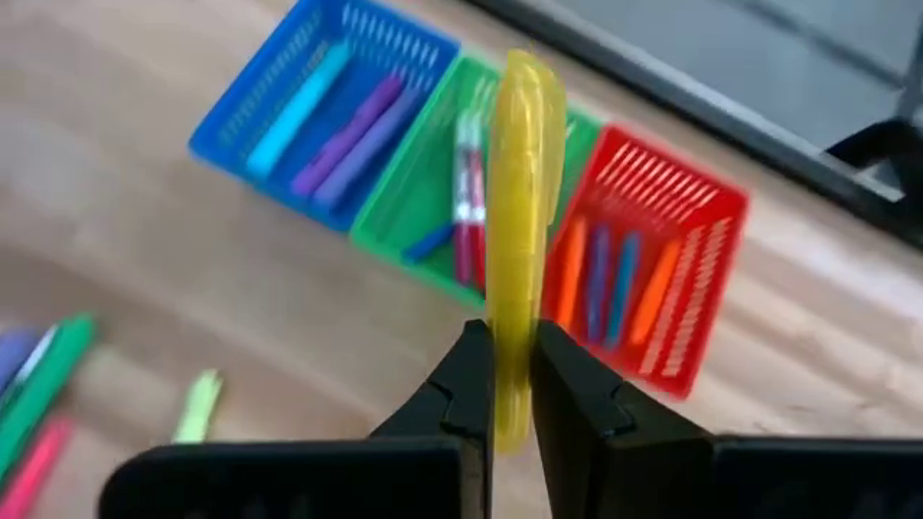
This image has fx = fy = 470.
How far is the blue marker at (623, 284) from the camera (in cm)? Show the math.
Actual size ≈ 9.2 cm
Endpoints: (610, 349), (634, 232)
Size in pixels = sqrt((634 - 610)^2 + (349 - 232)^2) = 119 px
Depth = focal length * actual size / size in pixels = 470 * 9.2 / 119 = 36.3 cm
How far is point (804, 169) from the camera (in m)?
0.384
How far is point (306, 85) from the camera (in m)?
0.339
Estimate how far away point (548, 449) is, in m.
0.082
